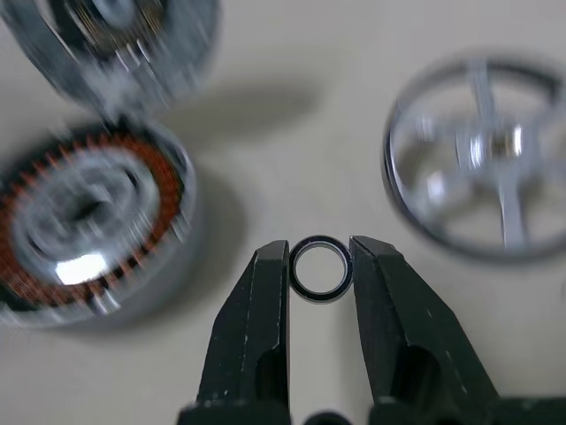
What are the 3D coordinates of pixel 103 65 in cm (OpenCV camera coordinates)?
(-7.3, -6.2, 14.2)

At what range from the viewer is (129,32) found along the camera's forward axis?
0.14m

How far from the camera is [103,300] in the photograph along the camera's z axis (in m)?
0.12

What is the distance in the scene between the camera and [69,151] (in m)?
0.15

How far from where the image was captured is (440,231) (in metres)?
0.13

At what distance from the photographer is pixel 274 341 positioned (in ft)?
0.20

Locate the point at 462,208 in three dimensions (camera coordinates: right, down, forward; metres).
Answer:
(0.074, -0.003, 0.140)

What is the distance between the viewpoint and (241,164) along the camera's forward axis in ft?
0.54

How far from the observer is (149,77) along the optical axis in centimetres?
14.4

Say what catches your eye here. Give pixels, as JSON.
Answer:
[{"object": "tiny metal ring", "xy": [317, 267]}]

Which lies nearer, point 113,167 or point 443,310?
point 443,310

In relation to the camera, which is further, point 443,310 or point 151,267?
point 151,267

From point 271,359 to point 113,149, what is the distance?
0.418 feet

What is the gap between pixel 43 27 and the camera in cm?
13.6

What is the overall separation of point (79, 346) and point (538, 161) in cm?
19.2

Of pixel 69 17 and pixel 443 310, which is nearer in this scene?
pixel 443 310

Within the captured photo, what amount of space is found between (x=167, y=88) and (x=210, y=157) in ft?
0.12

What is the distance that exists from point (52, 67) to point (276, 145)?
100 mm
